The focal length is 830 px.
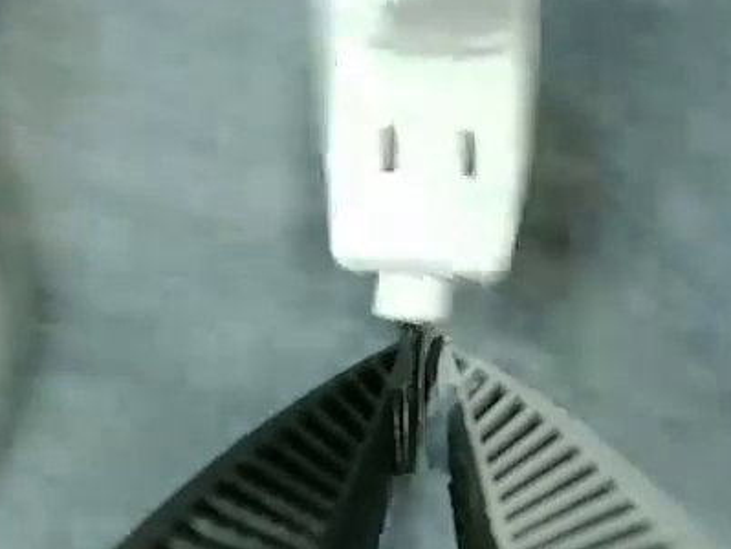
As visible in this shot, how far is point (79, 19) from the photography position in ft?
0.537

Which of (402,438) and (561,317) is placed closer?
(402,438)

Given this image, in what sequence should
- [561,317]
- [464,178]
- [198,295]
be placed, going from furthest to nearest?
[198,295], [561,317], [464,178]

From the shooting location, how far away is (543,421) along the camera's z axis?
10.5cm

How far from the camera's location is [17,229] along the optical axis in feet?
0.592

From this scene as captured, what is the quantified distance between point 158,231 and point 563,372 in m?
0.083

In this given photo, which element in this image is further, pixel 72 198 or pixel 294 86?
pixel 72 198

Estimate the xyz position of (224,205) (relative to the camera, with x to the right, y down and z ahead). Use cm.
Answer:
(-2.7, -1.3, 16.2)

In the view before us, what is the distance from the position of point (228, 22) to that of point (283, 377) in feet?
0.224

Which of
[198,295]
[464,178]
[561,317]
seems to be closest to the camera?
[464,178]

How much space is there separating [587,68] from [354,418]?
0.068 meters

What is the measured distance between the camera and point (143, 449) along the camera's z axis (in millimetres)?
181

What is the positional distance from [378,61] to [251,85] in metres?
0.047

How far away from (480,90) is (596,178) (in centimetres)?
3.6

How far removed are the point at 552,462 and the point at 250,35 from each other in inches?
3.77

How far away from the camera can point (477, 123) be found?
11.2 cm

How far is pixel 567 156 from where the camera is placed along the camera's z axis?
138 mm

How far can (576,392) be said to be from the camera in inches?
5.77

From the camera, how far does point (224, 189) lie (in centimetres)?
16.1

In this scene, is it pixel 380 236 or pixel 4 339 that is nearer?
pixel 380 236

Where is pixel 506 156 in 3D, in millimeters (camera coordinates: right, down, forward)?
(19, -16, 112)

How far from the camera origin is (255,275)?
16.3 cm

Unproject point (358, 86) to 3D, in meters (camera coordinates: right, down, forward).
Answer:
(-0.001, -0.026, 0.116)
